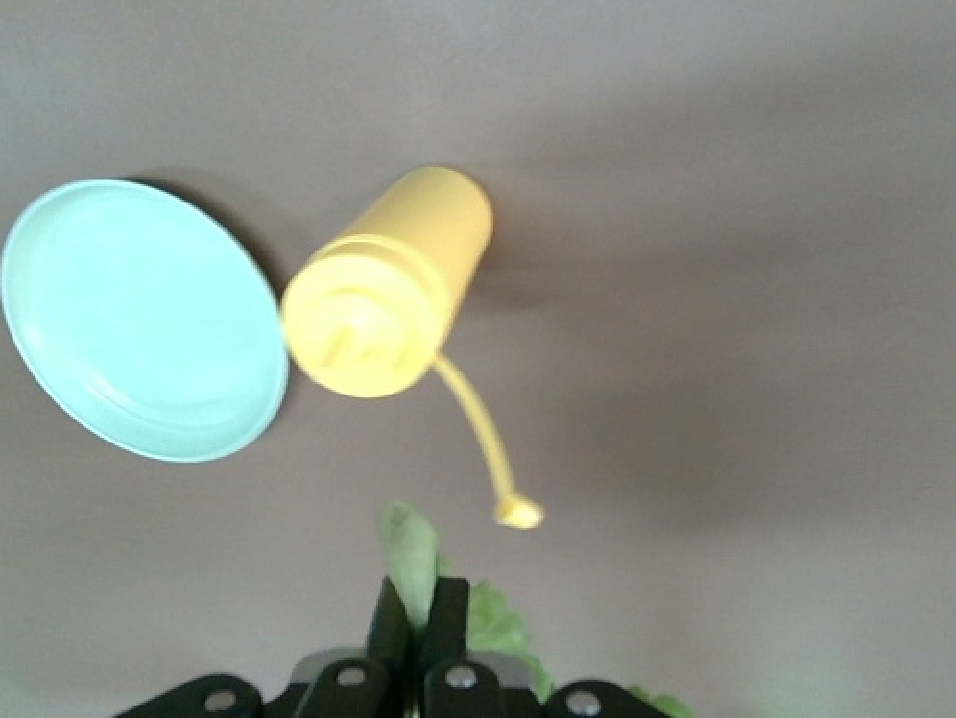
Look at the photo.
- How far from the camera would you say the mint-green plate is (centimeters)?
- 49.8 cm
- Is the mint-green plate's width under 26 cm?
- yes
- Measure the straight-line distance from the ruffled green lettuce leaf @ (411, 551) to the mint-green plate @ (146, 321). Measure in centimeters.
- 40.6 cm
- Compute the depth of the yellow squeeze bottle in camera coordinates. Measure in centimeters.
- 27.9 cm
